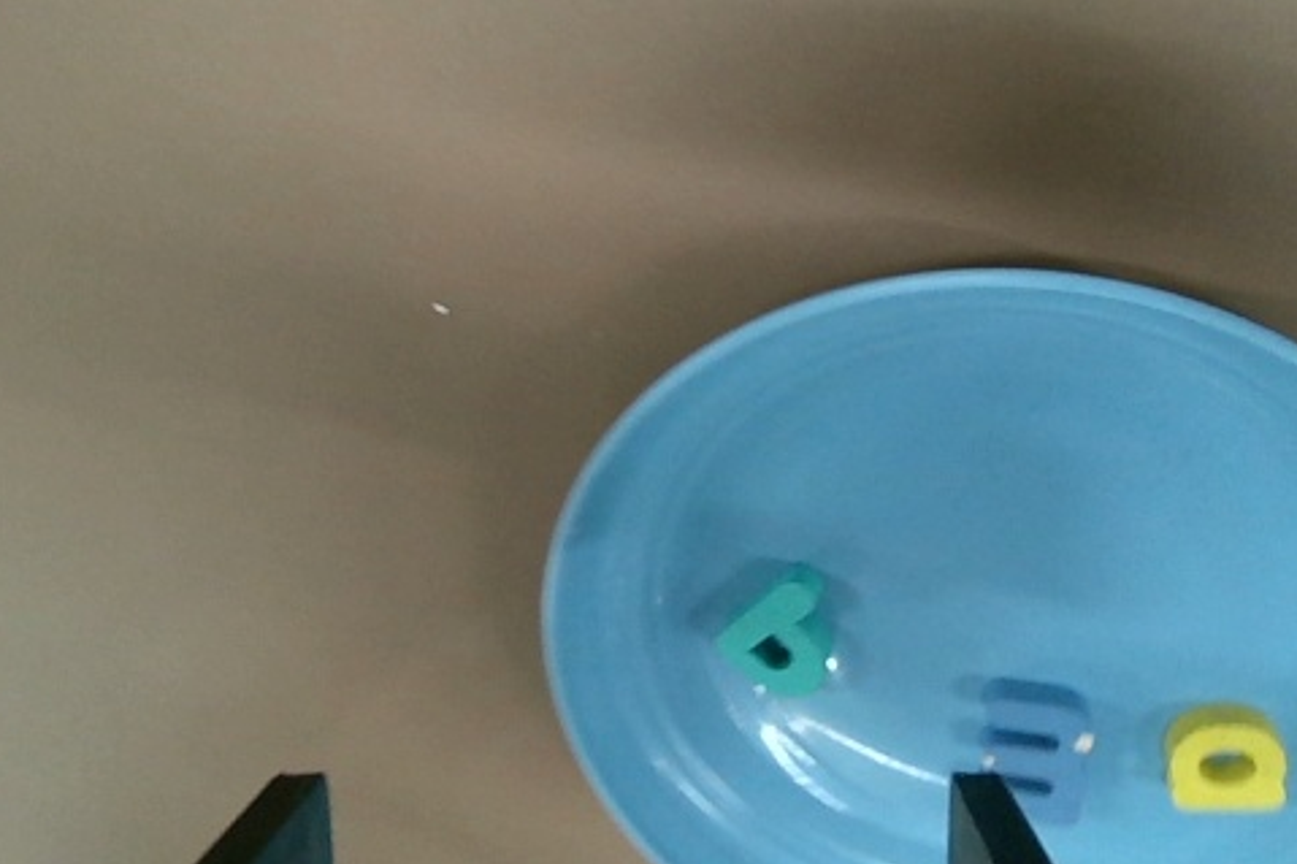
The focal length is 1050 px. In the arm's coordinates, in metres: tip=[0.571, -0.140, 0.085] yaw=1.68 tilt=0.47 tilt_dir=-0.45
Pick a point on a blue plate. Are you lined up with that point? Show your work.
Blue plate: pixel (1089, 488)
Where the gripper would land: (758, 509)
Gap right in the image ≈ 0.069 m
Gap up in the image ≈ 0.015 m
Image right, in the arm's axes = (cos(yaw), sin(yaw)) = (cos(1.68), sin(1.68)) = (-0.109, 0.994)
Image up, in the arm's axes = (-sin(yaw), cos(yaw)) = (-0.994, -0.109)
Move = gap right · image right + gap up · image up = 0.069 · (-0.109, 0.994) + 0.015 · (-0.994, -0.109) = (-0.022, 0.067) m
New position = tip + move = (0.571, -0.140) + (-0.022, 0.067) = (0.549, -0.073) m
Distance to move = √((-0.022)² + 0.067²) = 0.071 m
Lined up (within 0.02 m)? 0.071 ≥ 0.02, so no
